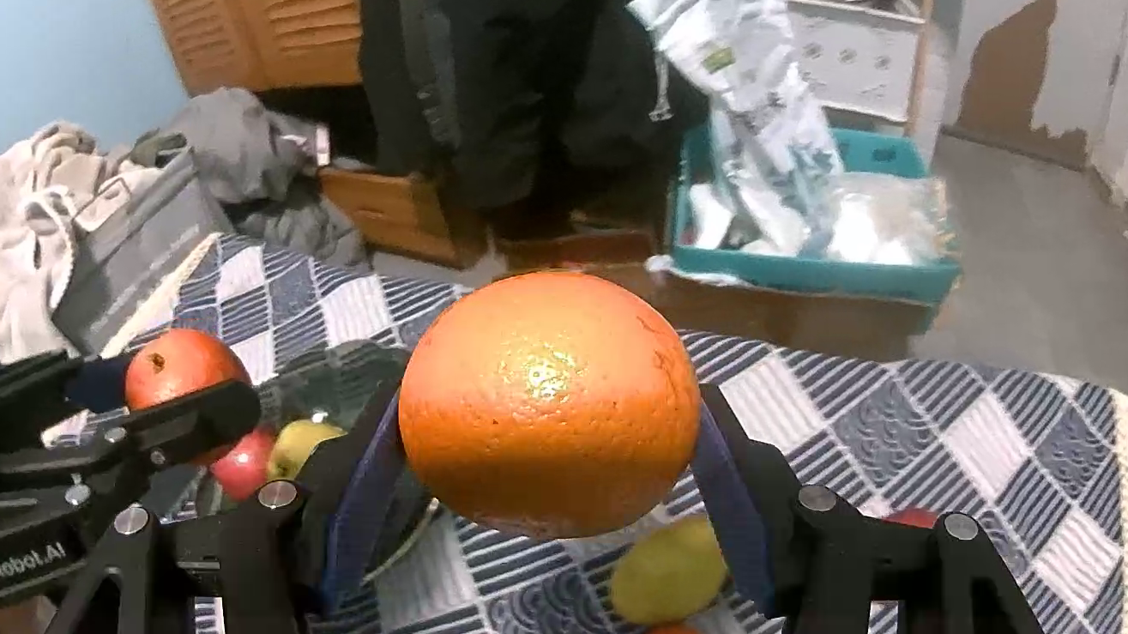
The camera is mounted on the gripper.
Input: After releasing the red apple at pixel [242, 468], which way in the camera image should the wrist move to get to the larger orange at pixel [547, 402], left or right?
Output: right
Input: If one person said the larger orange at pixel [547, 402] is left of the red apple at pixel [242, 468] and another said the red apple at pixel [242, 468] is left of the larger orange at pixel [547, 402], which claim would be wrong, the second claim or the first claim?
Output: the first claim
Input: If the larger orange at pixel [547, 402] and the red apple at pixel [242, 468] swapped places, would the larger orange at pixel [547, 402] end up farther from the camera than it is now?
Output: yes
